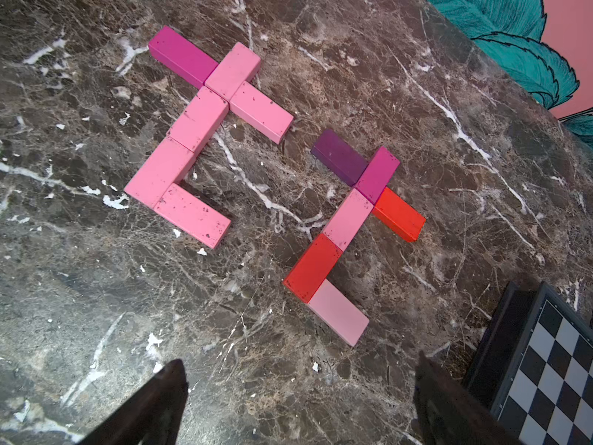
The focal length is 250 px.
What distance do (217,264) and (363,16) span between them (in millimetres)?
347

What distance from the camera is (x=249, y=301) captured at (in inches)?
9.35

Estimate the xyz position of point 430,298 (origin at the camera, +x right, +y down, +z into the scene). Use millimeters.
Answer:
(155, 82, 285)

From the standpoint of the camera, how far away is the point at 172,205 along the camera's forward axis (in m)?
0.223

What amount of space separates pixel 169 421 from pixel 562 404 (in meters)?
0.389

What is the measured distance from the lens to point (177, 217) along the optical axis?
0.731ft

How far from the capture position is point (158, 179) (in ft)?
0.736

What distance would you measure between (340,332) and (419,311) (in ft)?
0.345

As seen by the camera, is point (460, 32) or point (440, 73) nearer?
point (440, 73)

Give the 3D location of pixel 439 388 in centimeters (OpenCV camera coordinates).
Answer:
(4.4, 4.8, 7.6)

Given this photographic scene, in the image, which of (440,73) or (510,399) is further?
(440,73)

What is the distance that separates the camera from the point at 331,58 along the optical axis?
311 mm

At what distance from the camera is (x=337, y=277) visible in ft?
0.863

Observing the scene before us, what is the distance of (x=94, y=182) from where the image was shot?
22.5cm

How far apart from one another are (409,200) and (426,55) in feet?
0.664

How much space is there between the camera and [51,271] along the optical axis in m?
0.206

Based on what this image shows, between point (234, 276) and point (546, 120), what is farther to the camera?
point (546, 120)
